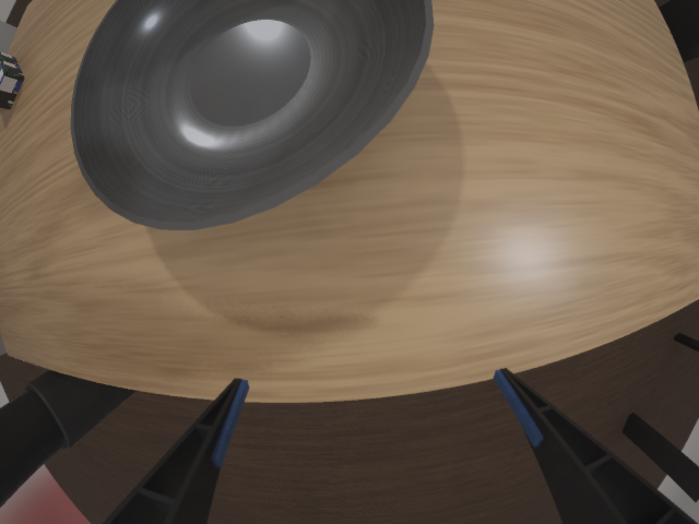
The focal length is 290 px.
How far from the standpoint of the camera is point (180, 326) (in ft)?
0.484

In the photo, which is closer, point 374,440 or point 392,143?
point 392,143

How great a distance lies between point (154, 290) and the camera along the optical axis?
14.5 centimetres

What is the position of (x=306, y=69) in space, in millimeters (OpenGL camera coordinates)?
(-22, 98, -122)

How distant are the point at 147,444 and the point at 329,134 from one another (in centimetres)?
208.2

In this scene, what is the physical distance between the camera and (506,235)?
0.136 meters

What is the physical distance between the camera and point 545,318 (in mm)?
142

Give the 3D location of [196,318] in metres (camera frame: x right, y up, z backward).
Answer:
(-0.088, -0.032, -0.146)

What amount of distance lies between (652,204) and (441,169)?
0.620 feet

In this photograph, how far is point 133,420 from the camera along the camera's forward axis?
47.54 inches

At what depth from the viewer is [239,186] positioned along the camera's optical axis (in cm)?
11.4

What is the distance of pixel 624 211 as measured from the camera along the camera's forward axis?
13.1 cm

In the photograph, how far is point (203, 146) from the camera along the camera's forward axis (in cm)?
12.7

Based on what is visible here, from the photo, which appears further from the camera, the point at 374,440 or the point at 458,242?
the point at 374,440

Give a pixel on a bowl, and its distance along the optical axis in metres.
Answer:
(237, 100), 0.125 metres

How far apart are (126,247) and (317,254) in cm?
12.4

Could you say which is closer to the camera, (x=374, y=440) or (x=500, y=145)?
(x=500, y=145)
